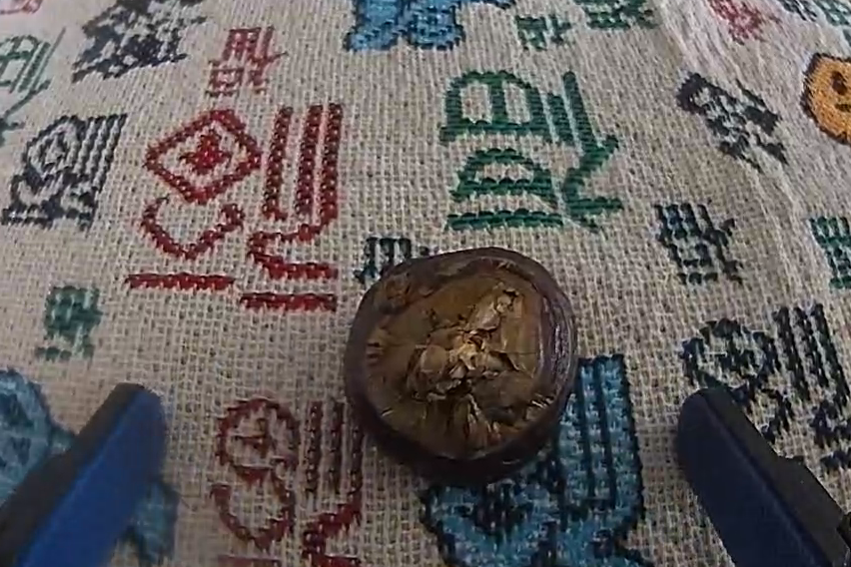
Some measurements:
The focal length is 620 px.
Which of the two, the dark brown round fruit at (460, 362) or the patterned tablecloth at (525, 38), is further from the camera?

I think the patterned tablecloth.

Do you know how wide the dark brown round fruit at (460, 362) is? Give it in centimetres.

Around 3.8 centimetres, I'd say.

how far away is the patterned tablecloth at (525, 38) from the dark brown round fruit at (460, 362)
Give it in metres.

I get 0.118 metres.

